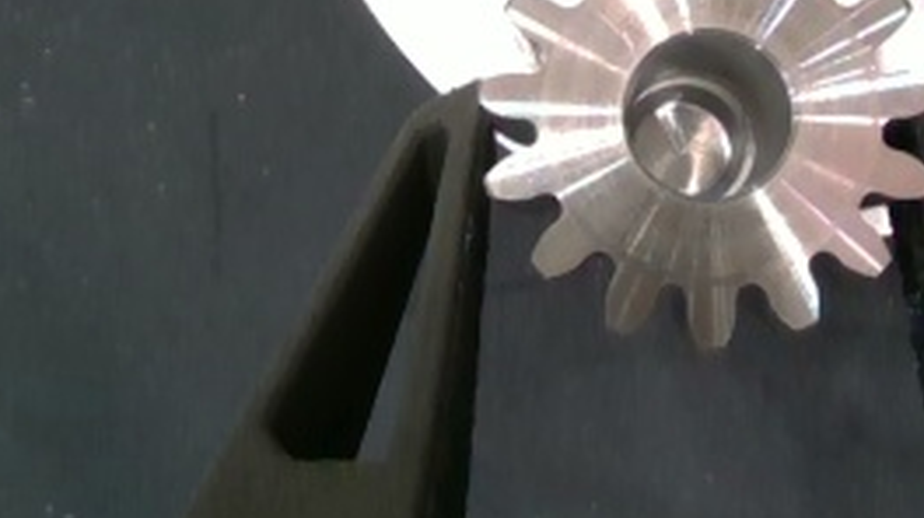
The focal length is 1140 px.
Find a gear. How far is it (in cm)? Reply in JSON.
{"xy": [712, 92], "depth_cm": 10.7}
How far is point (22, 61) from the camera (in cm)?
16.4
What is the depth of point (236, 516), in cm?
7.3
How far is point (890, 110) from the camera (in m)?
0.108
